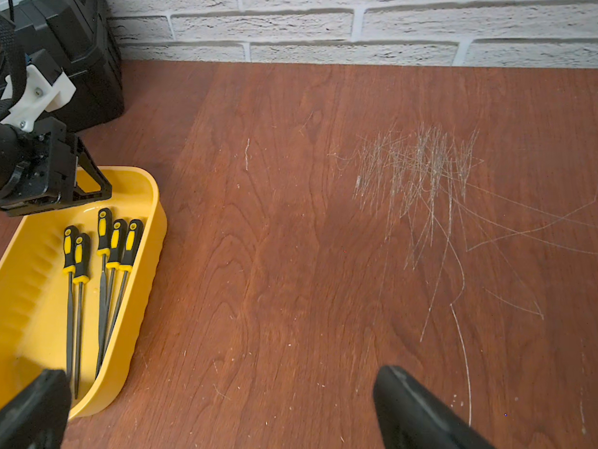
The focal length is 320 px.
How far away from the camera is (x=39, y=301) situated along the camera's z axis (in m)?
0.33

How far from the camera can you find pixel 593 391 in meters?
0.31

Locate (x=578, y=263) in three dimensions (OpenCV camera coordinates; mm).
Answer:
(240, 30, 357)

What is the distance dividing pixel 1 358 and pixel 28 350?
2.5 cm

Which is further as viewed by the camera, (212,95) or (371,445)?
(212,95)

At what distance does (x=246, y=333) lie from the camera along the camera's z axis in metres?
0.32

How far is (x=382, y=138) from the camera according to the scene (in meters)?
0.43

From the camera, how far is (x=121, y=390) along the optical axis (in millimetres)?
290

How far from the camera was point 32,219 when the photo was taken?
316 millimetres

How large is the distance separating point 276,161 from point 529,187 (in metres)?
0.27

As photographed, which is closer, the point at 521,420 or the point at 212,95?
the point at 521,420

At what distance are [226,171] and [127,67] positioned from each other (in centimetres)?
32.2

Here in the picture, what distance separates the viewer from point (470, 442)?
0.268ft

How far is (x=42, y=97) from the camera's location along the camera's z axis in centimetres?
25.9

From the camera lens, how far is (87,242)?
35.5cm

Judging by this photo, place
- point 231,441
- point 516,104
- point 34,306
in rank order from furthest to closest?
point 516,104 → point 34,306 → point 231,441

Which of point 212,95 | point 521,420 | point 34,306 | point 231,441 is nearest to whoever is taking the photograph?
point 231,441

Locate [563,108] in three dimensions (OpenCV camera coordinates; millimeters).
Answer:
(292, -126, 442)

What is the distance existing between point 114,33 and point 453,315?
2.152ft

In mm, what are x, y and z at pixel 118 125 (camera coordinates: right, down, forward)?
(-288, -149, 461)

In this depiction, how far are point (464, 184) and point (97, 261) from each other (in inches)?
16.73

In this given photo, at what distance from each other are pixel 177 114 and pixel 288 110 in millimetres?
170

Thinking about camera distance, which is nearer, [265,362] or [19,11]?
[265,362]
